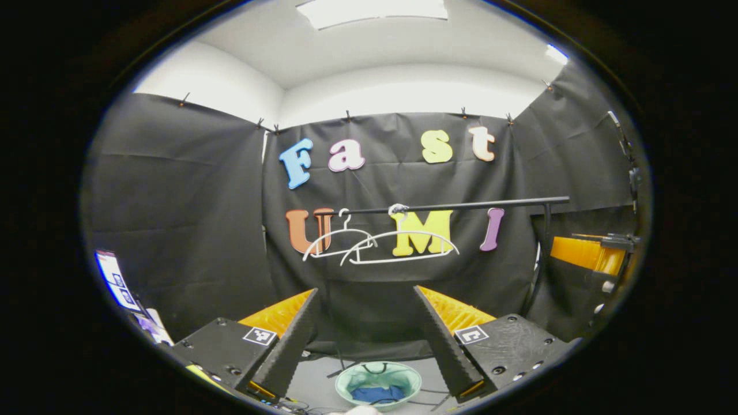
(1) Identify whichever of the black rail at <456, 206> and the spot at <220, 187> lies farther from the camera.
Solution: The spot at <220, 187> is further away.
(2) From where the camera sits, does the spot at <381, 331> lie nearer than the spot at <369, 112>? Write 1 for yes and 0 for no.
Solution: 1
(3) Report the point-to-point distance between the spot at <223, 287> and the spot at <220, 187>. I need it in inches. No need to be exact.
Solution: Somewhere around 24 in.
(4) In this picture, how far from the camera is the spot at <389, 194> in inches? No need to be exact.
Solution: About 39 in from the camera.
